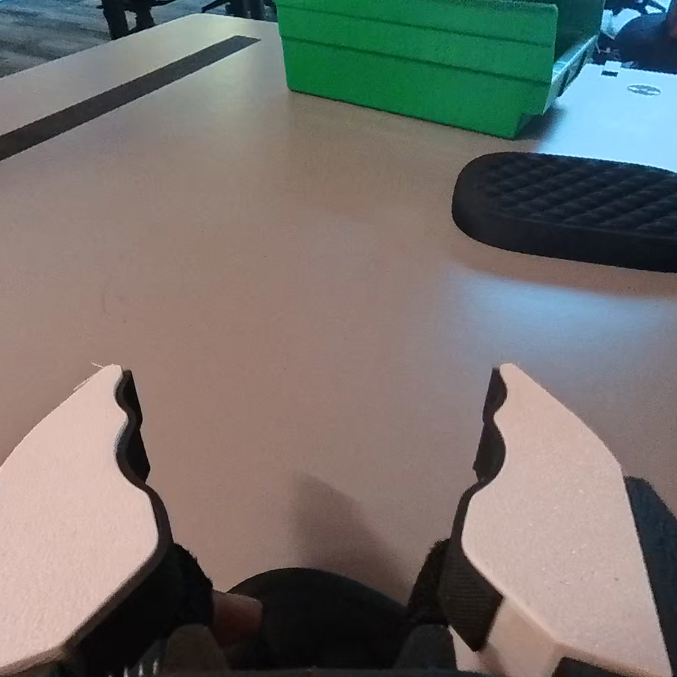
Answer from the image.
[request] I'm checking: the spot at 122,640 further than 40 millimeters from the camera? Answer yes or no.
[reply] yes
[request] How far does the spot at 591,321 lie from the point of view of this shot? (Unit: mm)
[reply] Roughly 283 millimeters.
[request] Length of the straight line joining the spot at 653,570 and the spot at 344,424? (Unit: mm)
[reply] About 160 millimeters, straight-line.
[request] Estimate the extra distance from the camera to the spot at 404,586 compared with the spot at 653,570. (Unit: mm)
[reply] The gap is 98 millimeters.
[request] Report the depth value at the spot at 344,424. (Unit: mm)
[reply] It's about 220 millimeters away.
